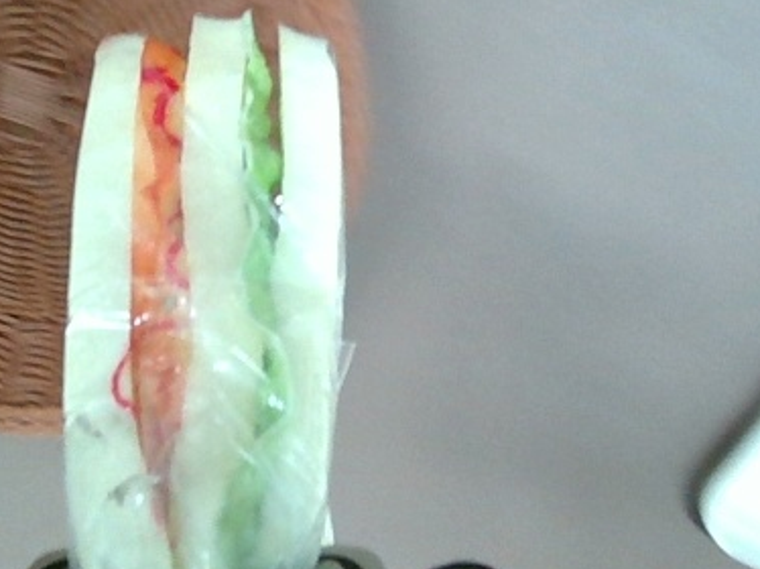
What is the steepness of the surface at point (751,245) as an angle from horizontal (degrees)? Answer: 0
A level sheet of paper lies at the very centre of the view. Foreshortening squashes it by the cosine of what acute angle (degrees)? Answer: 22
